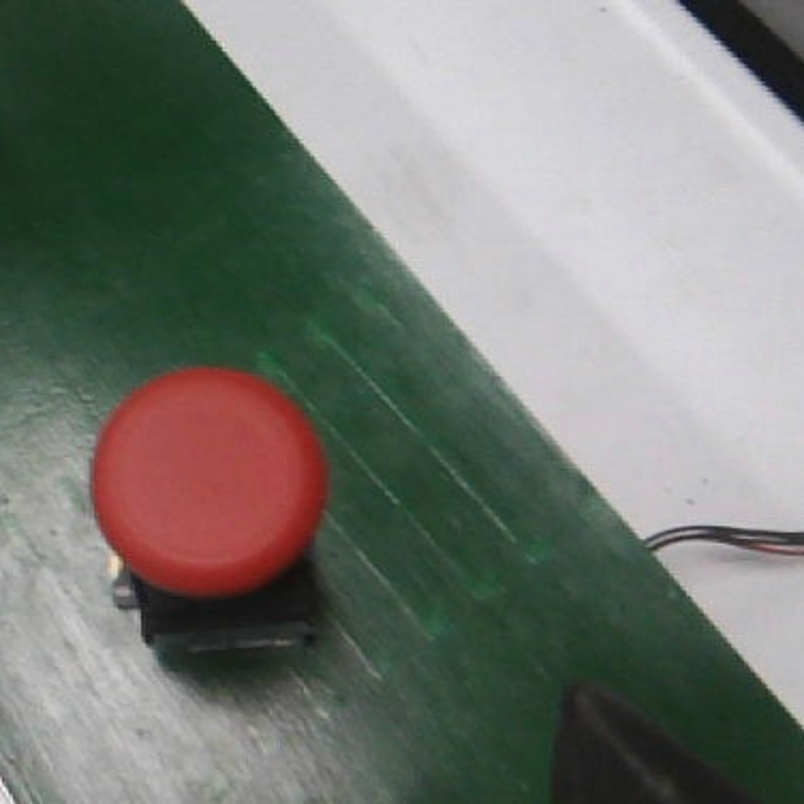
The width of the red button at pixel (210,465) is 3.4 cm.
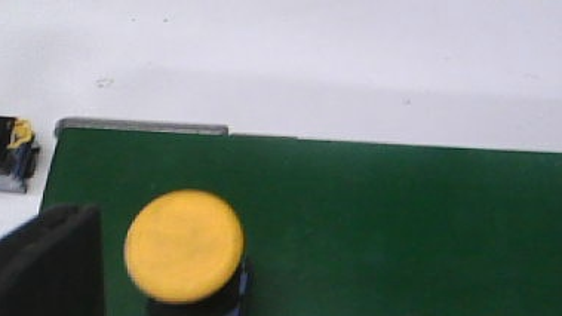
The width of the yellow button at pixel (186,236) is 3.9 cm.
